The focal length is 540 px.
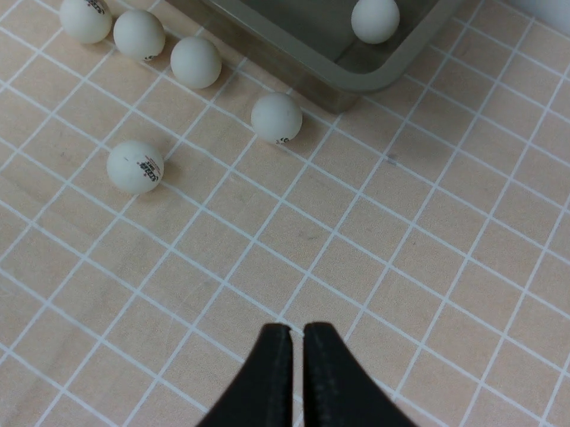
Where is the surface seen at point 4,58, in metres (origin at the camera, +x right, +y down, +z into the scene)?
(-0.230, -0.127, 0.445)

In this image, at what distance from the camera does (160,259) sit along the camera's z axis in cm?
39.4

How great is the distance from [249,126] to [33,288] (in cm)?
20.3

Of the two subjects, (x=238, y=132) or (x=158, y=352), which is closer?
(x=158, y=352)

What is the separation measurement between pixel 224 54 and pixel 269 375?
0.408m

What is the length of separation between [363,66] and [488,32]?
125mm

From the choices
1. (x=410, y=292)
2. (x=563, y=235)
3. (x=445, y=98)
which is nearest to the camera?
(x=410, y=292)

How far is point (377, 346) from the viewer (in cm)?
38.3

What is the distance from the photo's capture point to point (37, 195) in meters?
0.405

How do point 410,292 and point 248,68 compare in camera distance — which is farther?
point 248,68

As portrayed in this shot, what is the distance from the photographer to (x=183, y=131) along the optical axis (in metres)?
0.434

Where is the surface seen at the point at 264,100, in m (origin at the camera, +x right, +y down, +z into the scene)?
(-0.016, -0.087, 0.415)

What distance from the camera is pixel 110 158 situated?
0.387 meters

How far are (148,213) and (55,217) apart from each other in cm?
6.7

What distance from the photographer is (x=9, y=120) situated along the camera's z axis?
425 millimetres

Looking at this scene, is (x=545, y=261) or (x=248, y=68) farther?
(x=248, y=68)

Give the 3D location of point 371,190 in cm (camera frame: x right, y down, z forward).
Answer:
(6.9, -1.8, 42.7)

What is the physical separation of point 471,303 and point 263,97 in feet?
0.725

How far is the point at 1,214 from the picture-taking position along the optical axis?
0.398 metres

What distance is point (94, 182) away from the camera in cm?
41.2

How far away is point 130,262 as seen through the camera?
1.285ft

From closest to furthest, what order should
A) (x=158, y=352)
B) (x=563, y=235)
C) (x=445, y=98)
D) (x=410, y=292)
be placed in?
(x=158, y=352)
(x=410, y=292)
(x=563, y=235)
(x=445, y=98)

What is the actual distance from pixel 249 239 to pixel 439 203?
0.500 ft
